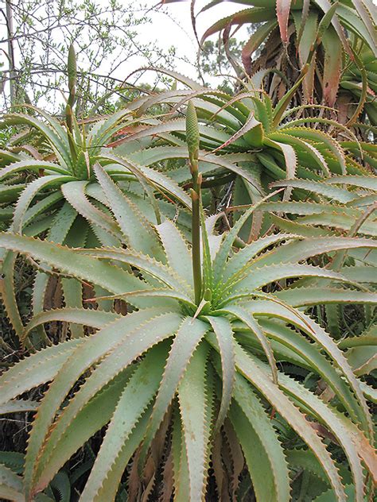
The torch aloe rosette @ 249,137 closer than the tall flower stalk @ 194,195? Answer yes or no.
Answer:
No
The point at 177,349: less than 13 feet from camera? Answer yes or no.
Answer:
Yes
Tell me the distance between the camera and the point at 266,384. Round it. Tell me briefly.
Answer:
Around 7 feet.
